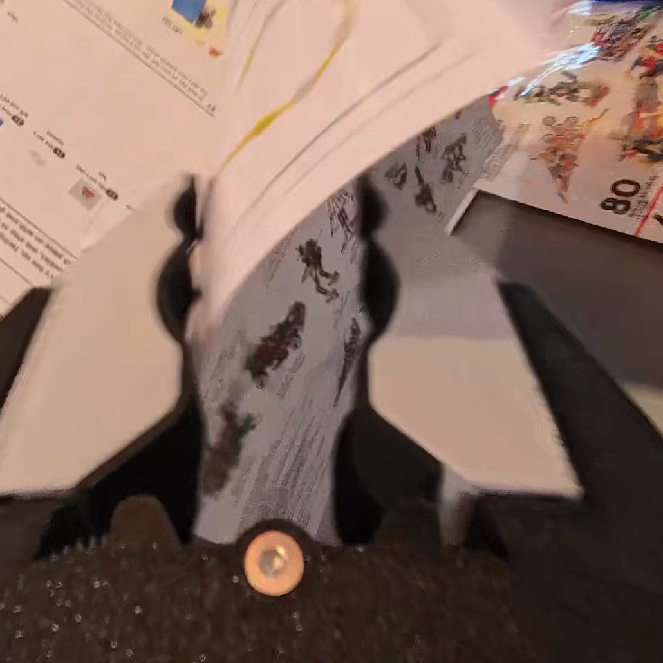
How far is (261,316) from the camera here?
0.187m

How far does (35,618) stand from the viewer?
0.168 feet

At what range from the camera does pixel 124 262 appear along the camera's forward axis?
0.309ft

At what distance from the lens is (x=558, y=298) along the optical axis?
1.306 feet

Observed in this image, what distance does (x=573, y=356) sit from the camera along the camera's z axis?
0.279 feet

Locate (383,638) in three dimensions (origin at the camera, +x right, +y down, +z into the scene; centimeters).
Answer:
(0.4, 2.6, 5.3)

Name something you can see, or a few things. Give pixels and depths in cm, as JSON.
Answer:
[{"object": "white instruction board", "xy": [42, 28], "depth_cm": 30.4}]

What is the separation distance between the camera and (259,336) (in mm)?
190

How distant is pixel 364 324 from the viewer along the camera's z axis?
252 millimetres

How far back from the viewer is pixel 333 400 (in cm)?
26.2
